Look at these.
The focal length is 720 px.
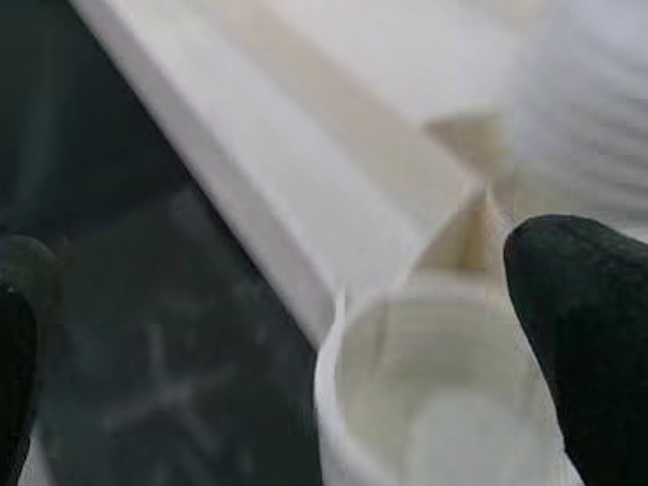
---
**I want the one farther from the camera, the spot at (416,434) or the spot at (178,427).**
Farther: the spot at (178,427)

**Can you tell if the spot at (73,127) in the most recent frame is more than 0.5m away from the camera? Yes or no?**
No

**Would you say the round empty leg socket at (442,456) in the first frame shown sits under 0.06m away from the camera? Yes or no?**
No

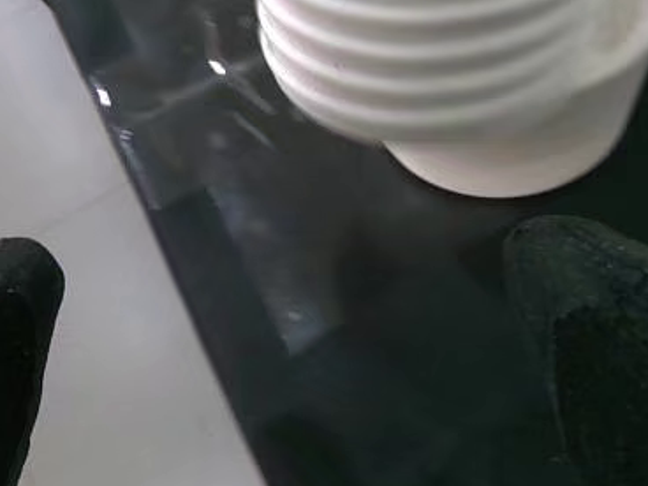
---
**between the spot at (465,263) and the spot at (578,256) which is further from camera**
The spot at (465,263), it's more distant.

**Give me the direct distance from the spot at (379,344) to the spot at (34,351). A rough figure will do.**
It's about 0.09m.

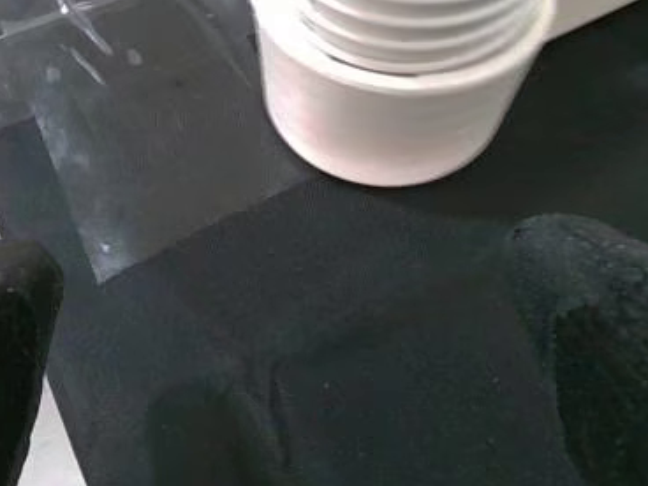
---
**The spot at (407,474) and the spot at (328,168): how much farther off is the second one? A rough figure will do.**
About 0.03m further away.

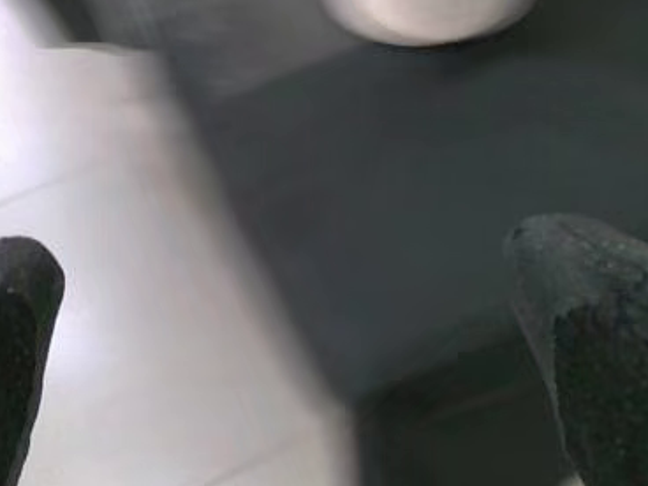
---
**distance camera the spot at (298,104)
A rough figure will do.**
About 0.22m.

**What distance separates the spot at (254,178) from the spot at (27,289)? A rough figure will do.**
Around 0.12m.

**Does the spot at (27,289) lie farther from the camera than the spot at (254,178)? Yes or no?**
No

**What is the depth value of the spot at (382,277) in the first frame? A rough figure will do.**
About 0.18m from the camera.

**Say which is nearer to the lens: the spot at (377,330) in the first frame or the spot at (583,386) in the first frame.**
The spot at (583,386) in the first frame is in front.

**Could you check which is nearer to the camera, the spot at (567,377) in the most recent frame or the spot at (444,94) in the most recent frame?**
The spot at (567,377) in the most recent frame.

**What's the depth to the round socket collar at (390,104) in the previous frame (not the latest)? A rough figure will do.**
I'd say 0.14m.

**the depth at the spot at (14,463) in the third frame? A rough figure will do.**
I'd estimate 0.08m.

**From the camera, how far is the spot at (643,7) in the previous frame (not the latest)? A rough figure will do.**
Somewhere near 0.20m.

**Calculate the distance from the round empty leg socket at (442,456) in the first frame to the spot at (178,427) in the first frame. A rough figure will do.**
The distance is about 0.07m.

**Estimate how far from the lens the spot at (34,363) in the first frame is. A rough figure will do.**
Around 0.09m.

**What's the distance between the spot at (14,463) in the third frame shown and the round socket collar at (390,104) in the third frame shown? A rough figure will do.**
Straight line: 0.09m.

